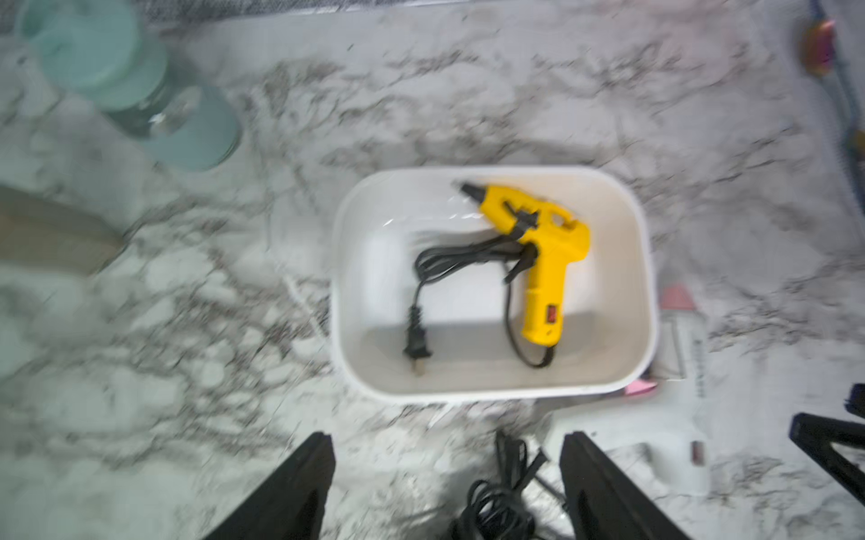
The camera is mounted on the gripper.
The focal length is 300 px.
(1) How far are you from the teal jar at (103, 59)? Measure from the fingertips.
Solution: 11.5in.
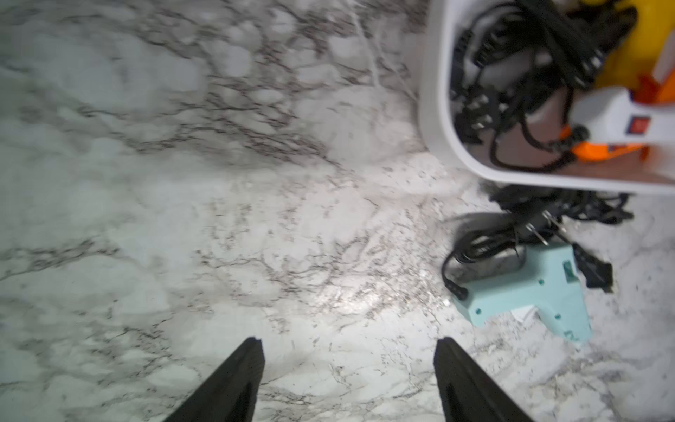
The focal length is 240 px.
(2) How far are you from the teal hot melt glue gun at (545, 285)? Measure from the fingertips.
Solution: 8.0in.
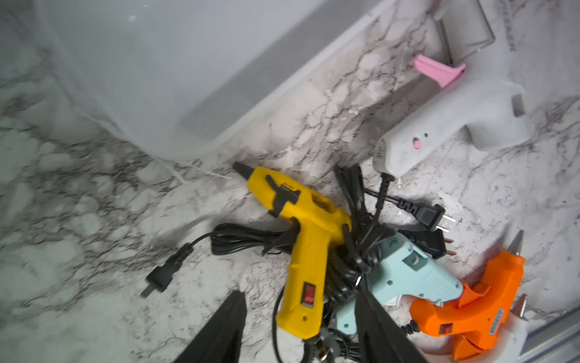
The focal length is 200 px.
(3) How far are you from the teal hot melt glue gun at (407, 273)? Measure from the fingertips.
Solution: 5.8in.
